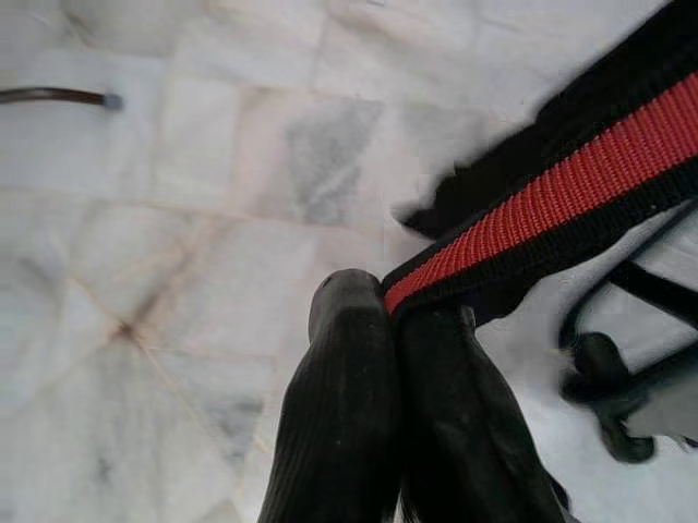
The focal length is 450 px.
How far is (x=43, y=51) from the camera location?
814 mm

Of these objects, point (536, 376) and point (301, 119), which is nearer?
point (536, 376)

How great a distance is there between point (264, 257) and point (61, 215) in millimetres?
385

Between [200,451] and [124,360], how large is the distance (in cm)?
18.9

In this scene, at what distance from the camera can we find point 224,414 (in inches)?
26.92

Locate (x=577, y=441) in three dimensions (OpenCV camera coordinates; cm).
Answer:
(32.1, 26.1, 62.9)

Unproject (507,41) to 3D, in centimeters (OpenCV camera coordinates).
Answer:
(28.6, -40.8, 81.4)

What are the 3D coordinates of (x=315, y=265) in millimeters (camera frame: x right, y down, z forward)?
(-63, 7, 720)

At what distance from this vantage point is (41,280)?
75.1cm

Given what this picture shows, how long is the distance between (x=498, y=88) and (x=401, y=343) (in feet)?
2.744

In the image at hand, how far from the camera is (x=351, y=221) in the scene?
73.2 cm

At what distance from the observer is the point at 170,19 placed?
822mm

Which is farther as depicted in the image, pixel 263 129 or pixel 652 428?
pixel 263 129

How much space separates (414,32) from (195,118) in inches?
17.04

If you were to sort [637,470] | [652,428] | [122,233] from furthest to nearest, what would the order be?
[122,233]
[637,470]
[652,428]

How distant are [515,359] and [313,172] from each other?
44.0cm

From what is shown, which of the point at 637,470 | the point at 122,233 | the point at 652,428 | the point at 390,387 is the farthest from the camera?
the point at 122,233

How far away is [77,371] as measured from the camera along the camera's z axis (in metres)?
0.701

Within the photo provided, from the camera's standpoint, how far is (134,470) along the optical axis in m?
0.670

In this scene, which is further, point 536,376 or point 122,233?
point 122,233

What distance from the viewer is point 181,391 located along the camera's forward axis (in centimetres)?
68.9

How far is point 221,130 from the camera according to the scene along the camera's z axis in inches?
30.76

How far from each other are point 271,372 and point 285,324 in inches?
3.07
